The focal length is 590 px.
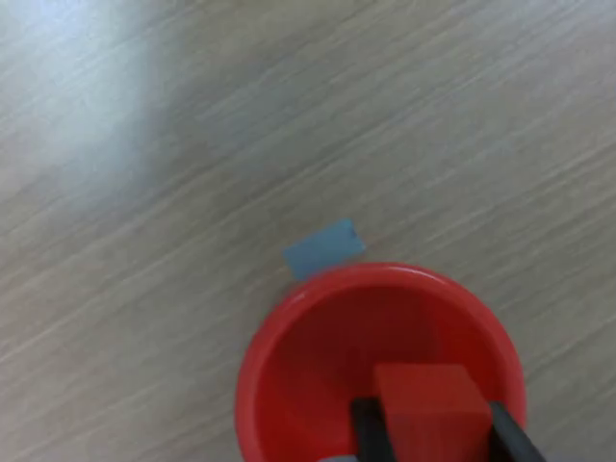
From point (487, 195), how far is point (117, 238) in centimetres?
16.5

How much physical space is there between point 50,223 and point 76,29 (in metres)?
0.08

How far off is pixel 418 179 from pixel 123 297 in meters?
0.14

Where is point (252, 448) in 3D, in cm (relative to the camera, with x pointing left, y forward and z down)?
(1.7, 18.8, 6.8)

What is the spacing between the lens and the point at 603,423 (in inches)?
10.89

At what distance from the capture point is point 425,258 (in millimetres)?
266

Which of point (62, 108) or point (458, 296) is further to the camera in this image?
point (62, 108)

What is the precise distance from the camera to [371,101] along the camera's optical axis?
0.26 meters

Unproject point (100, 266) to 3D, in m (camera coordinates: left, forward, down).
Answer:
(0.090, 0.259, 0.015)

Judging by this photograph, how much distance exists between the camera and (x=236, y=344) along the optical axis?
0.26 metres

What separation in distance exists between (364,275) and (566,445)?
15.9 cm

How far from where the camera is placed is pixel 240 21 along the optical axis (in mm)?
254

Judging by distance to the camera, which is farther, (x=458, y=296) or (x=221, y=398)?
(x=221, y=398)

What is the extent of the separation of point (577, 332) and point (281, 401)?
0.14 meters

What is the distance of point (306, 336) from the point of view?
259 millimetres

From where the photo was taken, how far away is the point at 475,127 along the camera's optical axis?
10.36 inches

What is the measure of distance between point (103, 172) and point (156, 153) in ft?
0.08

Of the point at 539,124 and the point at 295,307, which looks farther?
the point at 539,124

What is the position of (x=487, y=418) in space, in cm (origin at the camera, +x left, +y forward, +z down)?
(-4.2, 13.8, 4.3)

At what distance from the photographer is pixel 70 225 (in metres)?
0.26

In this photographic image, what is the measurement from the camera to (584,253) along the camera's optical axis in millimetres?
270
